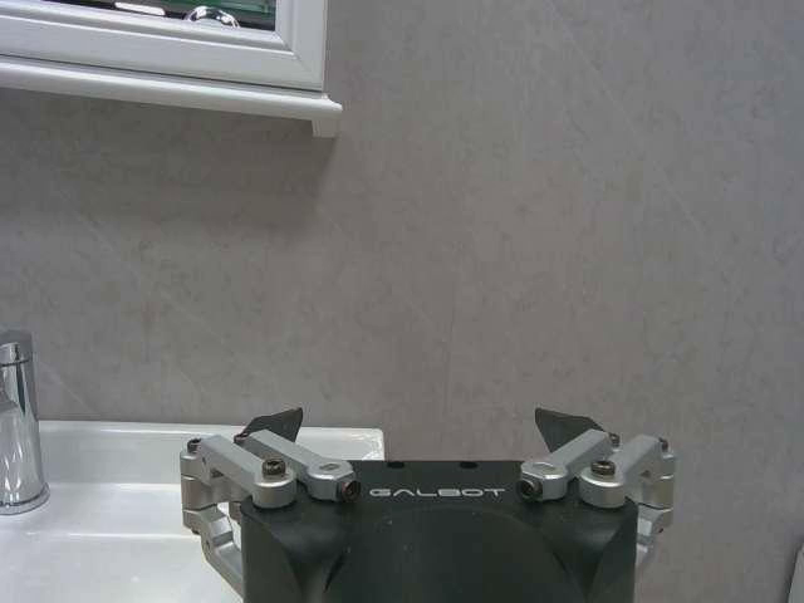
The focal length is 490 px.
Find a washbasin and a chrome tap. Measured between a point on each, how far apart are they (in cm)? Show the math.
Washbasin: pixel (107, 540), depth ~ 49.8 cm
Chrome tap: pixel (23, 489), depth ~ 51.8 cm
Difference in the image plane ~ 11.1 cm
Depth difference = 51.8 - 49.8 = 2.0 cm
Total distance = sqrt(difference in the image plane**2 + depth difference**2) = sqrt(11.1**2 + 2.0**2) = 11.3 cm
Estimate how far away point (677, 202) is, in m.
0.646
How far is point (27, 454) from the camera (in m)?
0.514
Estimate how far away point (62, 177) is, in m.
0.552
